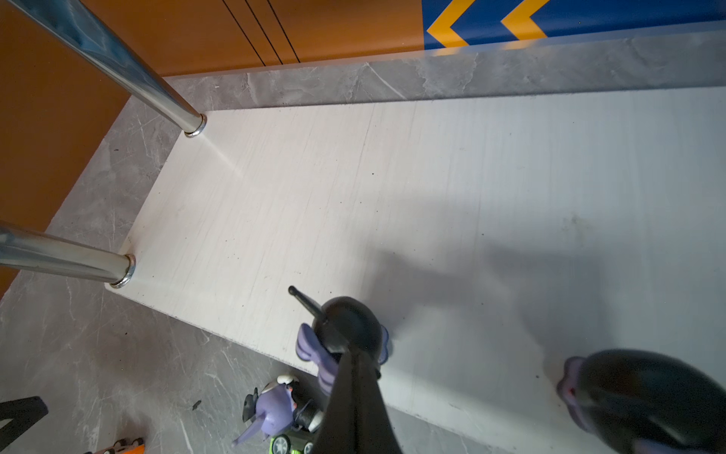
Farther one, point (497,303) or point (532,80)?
Point (532,80).
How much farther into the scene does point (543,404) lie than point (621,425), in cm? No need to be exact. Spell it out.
Four centimetres.
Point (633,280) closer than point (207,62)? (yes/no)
Yes.
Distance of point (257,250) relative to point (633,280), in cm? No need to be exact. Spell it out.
Twenty-three centimetres.
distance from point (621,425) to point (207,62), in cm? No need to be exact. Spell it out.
Sixty-three centimetres.
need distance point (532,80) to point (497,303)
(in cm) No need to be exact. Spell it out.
Twenty-three centimetres.
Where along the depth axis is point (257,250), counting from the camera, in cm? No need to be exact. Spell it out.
Twenty centimetres.
